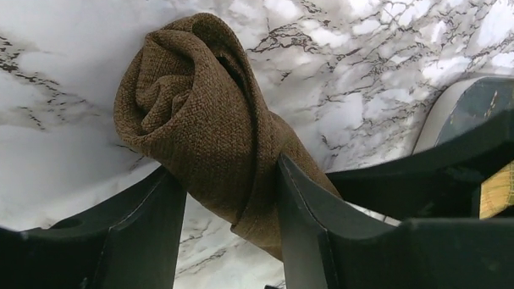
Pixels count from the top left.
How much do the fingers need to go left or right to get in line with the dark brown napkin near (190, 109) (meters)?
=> Roughly 0.012 m left.
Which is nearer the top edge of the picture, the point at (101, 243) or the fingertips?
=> The fingertips are nearer the top of the picture than the point at (101, 243).
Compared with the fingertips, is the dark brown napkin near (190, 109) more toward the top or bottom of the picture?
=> The dark brown napkin near (190, 109) is closer to the top edge than the fingertips.
